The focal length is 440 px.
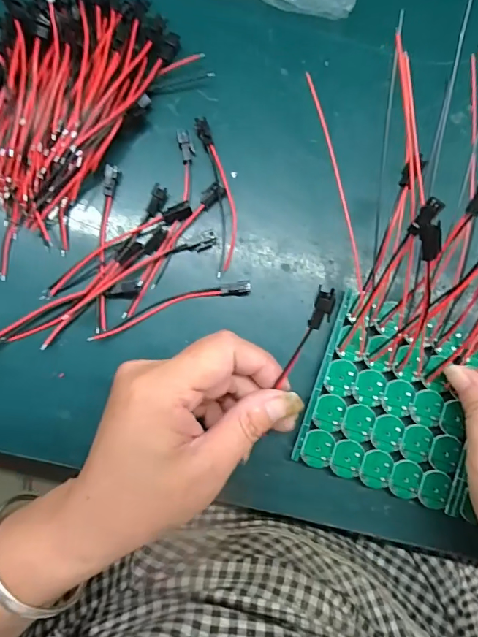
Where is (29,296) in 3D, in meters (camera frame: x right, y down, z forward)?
(-0.128, -0.013, 0.267)

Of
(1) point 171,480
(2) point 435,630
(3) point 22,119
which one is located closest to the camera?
(1) point 171,480

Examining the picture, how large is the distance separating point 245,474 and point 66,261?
0.170 metres

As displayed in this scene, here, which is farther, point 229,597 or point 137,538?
point 229,597

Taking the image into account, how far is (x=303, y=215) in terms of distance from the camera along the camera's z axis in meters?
0.281

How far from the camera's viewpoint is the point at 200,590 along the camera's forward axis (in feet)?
0.975

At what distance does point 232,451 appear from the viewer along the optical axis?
206 millimetres

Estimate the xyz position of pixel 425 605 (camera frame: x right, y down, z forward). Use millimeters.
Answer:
(148, 227, 344)

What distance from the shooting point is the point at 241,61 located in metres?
0.286

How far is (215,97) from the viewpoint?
11.15 inches

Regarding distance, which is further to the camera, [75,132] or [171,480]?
[75,132]

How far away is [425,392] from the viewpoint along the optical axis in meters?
0.264

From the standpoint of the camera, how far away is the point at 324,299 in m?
0.183

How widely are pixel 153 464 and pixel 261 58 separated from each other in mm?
261

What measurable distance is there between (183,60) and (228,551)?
0.331m

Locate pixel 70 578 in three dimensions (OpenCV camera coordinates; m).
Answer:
(-0.080, 0.123, 0.206)

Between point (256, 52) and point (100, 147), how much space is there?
0.401 feet

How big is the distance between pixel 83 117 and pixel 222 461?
0.683ft

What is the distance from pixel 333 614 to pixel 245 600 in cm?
5.9

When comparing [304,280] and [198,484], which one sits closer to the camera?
[198,484]

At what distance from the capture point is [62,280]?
267 mm

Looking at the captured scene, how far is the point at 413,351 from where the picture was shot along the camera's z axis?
263mm

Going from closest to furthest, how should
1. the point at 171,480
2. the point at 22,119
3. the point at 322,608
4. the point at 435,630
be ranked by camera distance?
the point at 171,480 < the point at 22,119 < the point at 322,608 < the point at 435,630
